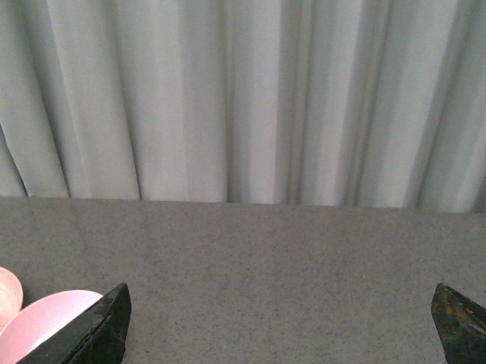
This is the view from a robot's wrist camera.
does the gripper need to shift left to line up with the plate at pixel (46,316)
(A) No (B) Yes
B

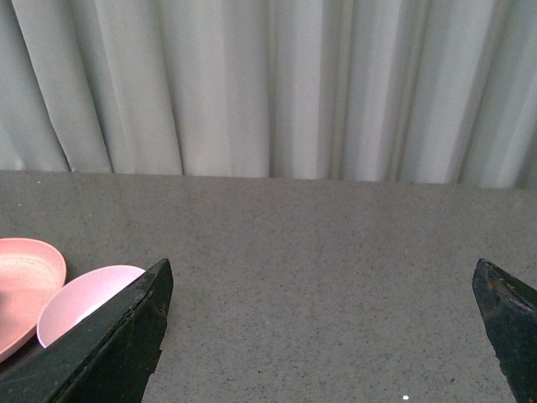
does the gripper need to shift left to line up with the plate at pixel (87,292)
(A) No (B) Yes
B

